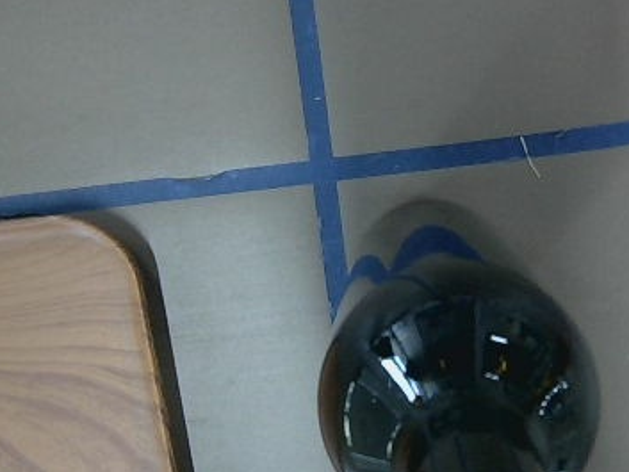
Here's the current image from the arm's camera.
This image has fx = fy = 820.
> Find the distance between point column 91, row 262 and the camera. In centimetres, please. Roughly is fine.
37 cm.
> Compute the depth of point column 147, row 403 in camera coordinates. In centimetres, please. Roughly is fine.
38 cm.
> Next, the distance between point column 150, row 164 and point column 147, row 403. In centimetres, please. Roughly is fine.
11 cm.
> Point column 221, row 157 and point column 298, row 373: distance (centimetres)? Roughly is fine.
10 cm.
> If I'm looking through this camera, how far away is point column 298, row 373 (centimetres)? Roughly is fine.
37 cm.
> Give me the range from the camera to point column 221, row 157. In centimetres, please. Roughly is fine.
36 cm.
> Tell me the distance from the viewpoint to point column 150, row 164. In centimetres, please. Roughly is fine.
36 cm.
